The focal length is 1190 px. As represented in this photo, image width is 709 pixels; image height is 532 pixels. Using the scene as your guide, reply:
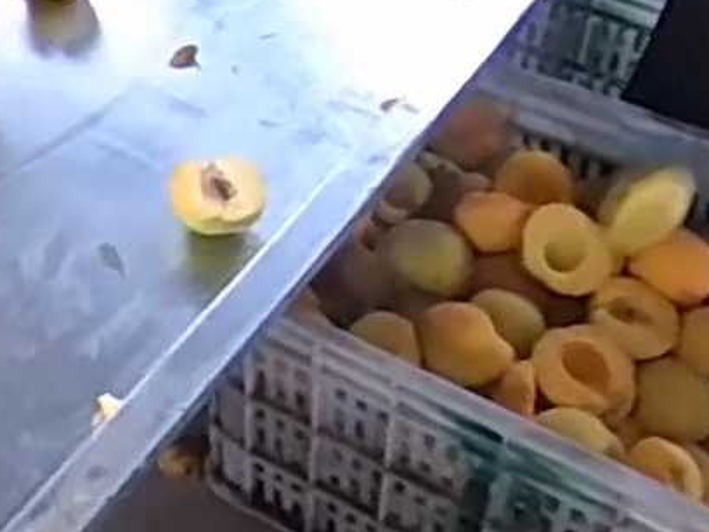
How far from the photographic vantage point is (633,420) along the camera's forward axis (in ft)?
2.958

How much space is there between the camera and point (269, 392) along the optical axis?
2.971ft

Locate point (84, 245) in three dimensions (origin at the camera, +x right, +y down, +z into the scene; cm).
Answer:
(-16.2, -1.2, 70.2)

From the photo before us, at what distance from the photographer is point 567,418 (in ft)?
2.760

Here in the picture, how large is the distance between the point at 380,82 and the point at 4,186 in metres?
0.269

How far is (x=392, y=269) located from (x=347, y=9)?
201mm

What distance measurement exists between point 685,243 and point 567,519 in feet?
0.833

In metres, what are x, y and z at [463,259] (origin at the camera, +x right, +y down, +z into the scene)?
(0.078, -0.006, 0.905)

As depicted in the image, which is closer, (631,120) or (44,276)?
(44,276)

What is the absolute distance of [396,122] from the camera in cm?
74.7

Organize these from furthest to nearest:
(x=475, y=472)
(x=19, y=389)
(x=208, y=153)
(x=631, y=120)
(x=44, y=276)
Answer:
1. (x=631, y=120)
2. (x=475, y=472)
3. (x=208, y=153)
4. (x=44, y=276)
5. (x=19, y=389)

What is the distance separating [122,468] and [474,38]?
1.391ft

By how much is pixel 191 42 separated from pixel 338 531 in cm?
41.0

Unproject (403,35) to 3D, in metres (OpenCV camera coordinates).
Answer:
(0.034, -0.166, 0.866)

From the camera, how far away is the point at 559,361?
87.6 centimetres

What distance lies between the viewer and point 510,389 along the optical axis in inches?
34.34

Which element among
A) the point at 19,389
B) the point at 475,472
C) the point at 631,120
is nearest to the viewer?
the point at 19,389

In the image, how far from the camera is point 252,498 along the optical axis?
3.333 ft

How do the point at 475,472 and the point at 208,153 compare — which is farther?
the point at 475,472

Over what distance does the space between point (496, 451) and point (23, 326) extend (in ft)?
1.061

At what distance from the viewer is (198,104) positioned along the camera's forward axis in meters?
0.797

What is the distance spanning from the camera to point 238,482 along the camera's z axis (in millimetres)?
1005

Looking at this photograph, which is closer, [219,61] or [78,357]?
[78,357]
